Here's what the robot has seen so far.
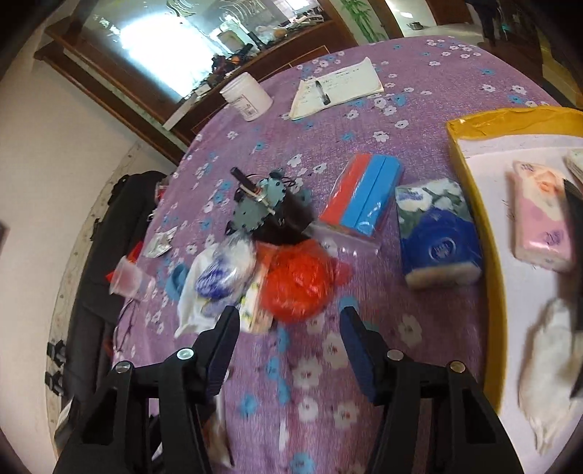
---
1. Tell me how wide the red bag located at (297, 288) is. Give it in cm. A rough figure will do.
About 7 cm
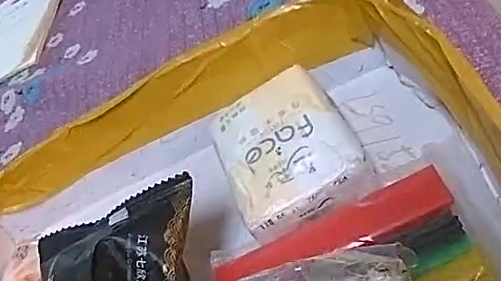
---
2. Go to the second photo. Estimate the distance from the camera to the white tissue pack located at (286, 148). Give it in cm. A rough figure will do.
About 20 cm
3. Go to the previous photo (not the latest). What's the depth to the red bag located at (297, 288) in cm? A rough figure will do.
About 16 cm
